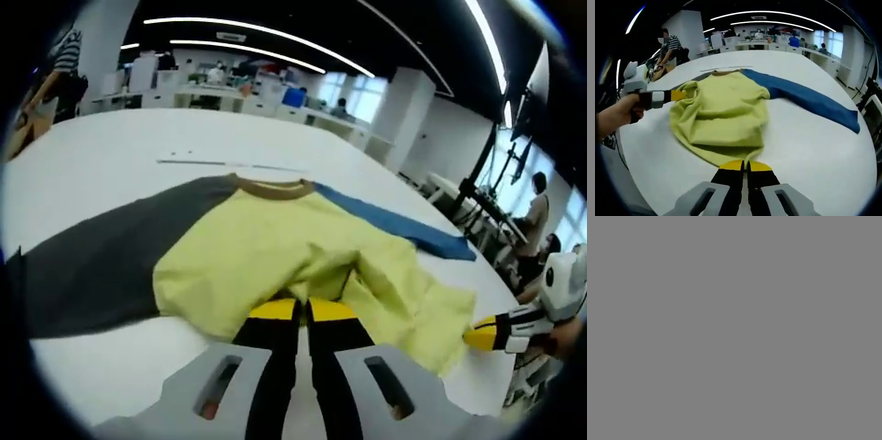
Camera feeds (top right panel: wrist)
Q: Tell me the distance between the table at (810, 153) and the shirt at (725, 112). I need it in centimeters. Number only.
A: 16.4
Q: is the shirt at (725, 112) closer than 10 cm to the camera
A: Nope.
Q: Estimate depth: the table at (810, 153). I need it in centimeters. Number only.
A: 11.1
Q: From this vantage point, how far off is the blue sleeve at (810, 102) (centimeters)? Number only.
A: 17.7
